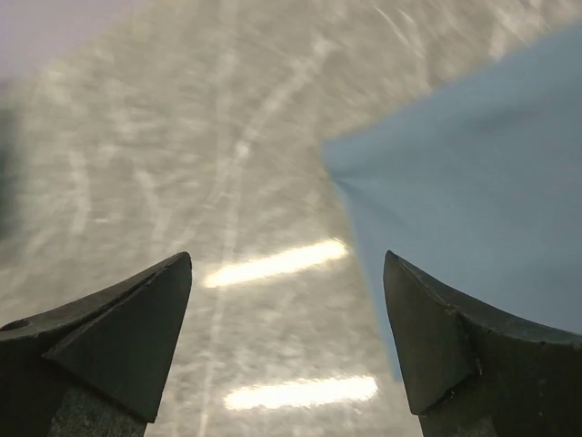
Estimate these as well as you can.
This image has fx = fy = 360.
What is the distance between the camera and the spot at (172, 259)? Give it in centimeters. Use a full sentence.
The depth of the spot at (172, 259) is 13 centimeters.
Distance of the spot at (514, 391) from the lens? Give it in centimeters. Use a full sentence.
The distance between the lens and the spot at (514, 391) is 6 centimeters.
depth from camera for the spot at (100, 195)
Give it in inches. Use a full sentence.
In this image, the depth of the spot at (100, 195) is roughly 19 inches.
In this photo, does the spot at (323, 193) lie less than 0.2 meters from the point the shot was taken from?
No.
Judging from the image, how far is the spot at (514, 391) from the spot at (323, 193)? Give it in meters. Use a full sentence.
The vector from the spot at (514, 391) to the spot at (323, 193) has a length of 0.31 meters.
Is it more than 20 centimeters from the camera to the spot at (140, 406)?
No.
